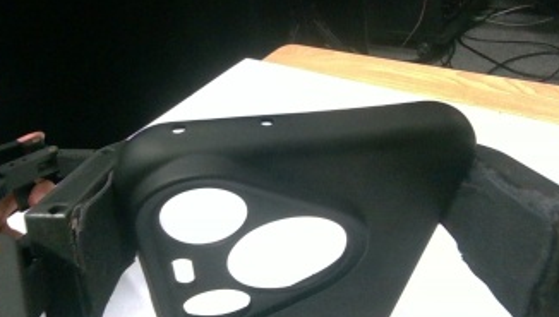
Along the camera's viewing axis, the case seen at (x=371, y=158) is 7.9cm out.
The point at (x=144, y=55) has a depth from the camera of 108.0cm.
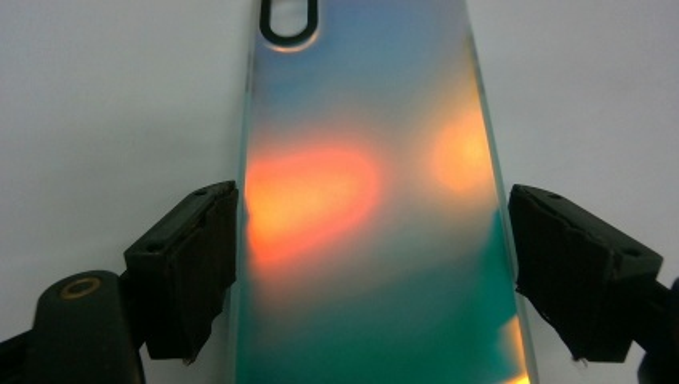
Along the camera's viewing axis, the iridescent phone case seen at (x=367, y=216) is 9.4cm out.
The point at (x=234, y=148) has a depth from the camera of 9.9cm.
